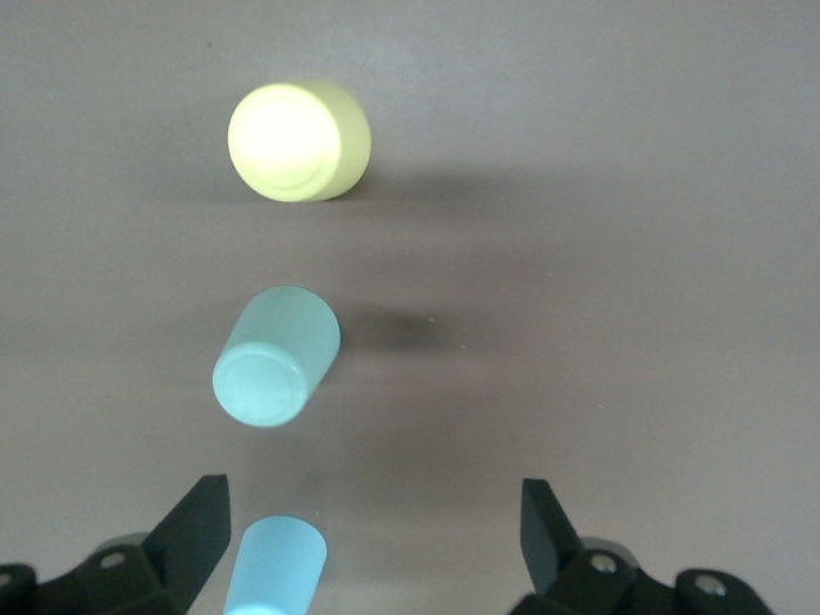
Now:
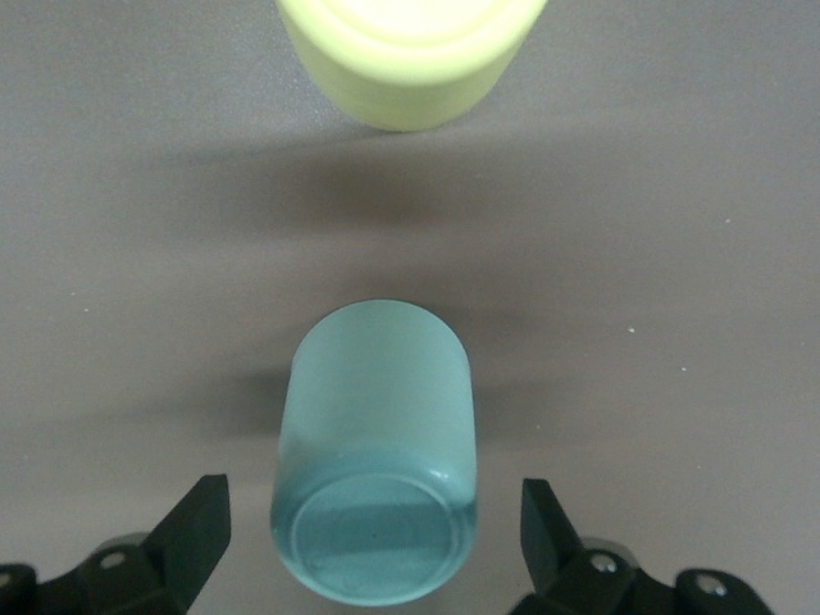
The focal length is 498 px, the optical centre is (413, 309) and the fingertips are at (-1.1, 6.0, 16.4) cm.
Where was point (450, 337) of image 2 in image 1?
[328, 314]
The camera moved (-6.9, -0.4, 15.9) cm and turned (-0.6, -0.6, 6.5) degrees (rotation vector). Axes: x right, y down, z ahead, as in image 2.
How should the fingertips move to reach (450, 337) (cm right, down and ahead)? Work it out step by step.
Match in image 1: (328, 314)
Lens distortion: small
With the camera's turn undone = (328, 314) rotated by (0.6, 0.6, -6.5) degrees = (334, 318)
Shift in x = 334 - 450 = -116 px
Pixels from centre = 334 - 413 = -79 px
Depth = (focal length · move right - pixels from centre · move ahead) / shift = (498 · (-6.9) - (-79) · 15.9) / (-116) = (-3436.2 - (-1256.1)) / (-116) = -2180.1 / (-116) = 18.8 cm
Right of the camera = (x - centre x) · depth / focal length = (450 - 413) · 18.8 / 498 = 1.4 cm
Down from the camera = (y - centre y) · depth / focal length = (337 - 309) · 18.8 / 498 = 1.1 cm
Offset = (right, down, depth) - fingertips = (1.4, 1.1, 18.8) - (-1.1, 6.0, 16.4) = (2.5, -4.9, 2.4) cm
Would closing now pinch that exact spot? no
